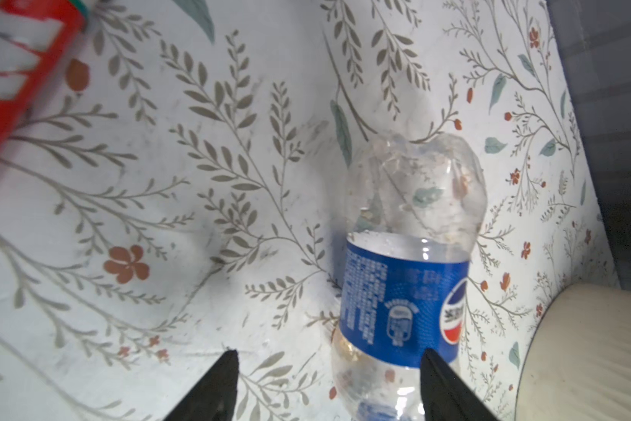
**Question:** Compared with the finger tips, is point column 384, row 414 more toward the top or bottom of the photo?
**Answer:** Point column 384, row 414 is nearer the bottom of the photo than the finger tips.

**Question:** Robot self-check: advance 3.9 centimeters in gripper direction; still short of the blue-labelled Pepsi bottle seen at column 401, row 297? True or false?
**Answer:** false

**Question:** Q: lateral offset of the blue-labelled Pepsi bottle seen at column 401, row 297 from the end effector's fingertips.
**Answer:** It's 1.2 inches to the right.

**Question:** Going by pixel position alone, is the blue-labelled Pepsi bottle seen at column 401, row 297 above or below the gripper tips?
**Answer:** In the photo, the blue-labelled Pepsi bottle seen at column 401, row 297 is above the gripper tips.

